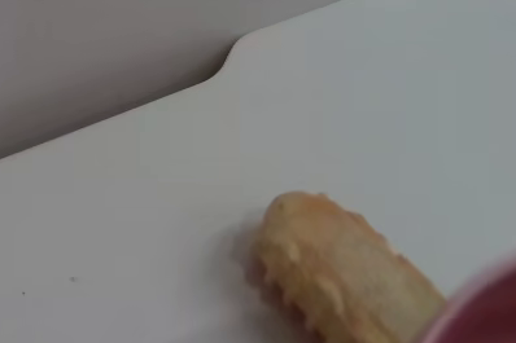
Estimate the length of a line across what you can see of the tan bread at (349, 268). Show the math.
Actual size ≈ 5.2 cm
Endpoints: (304, 317), (381, 236)
Apparent size = √((381 − 304)² + (317 − 236)²) = 112 px
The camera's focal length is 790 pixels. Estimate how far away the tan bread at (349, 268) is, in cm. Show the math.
Depth = focal length × actual size / apparent size = 790 × 5.2 / 112 = 36.7 cm
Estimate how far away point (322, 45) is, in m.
0.52
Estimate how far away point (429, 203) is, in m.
0.44
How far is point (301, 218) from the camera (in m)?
0.37
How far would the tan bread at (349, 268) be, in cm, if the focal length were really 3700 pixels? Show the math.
Depth = focal length × actual size / apparent size = 3700 × 5.2 / 112 = 171.8 cm
